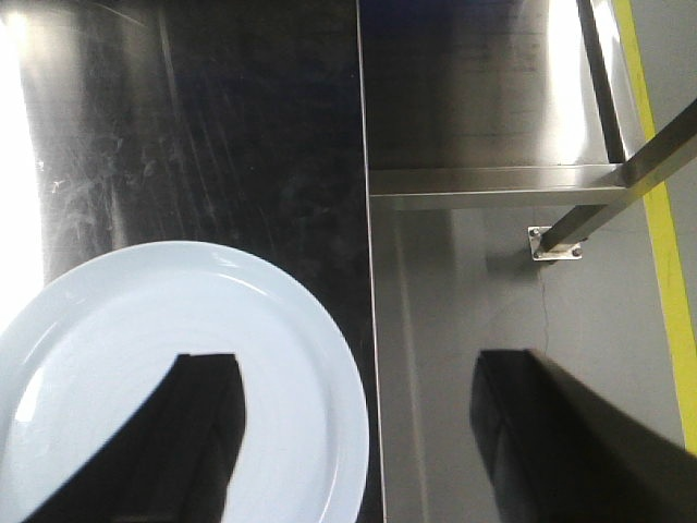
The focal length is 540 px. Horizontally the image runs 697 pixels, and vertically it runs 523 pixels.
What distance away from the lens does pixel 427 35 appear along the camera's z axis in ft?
2.842

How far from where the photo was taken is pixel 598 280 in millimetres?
1127

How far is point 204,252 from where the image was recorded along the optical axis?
0.277m

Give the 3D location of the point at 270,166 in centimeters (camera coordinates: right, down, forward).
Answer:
(-4.6, -4.5, 30.5)

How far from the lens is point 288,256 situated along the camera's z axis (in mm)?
286

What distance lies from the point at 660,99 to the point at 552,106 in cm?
61.2

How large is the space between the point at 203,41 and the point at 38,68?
0.098m

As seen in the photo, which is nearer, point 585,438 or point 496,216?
point 585,438

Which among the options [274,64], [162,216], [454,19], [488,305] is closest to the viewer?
[162,216]

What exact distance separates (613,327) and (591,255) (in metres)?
0.154

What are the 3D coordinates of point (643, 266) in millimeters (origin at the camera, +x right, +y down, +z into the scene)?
(604, 44, 1139)

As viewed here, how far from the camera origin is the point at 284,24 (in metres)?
0.339

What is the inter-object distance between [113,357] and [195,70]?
0.173 metres

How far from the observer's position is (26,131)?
0.310m

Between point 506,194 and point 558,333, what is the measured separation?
45.6 centimetres

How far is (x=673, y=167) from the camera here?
67.8 centimetres

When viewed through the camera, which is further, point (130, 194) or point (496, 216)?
point (496, 216)

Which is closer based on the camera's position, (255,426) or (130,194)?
(255,426)

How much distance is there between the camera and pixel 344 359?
10.13 inches

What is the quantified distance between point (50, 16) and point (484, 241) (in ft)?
3.134

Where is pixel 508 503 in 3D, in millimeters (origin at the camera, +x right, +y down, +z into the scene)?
(26, 43, 91)

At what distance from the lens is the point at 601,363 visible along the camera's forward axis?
1064 millimetres

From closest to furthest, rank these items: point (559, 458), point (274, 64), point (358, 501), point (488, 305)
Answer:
point (559, 458), point (358, 501), point (274, 64), point (488, 305)
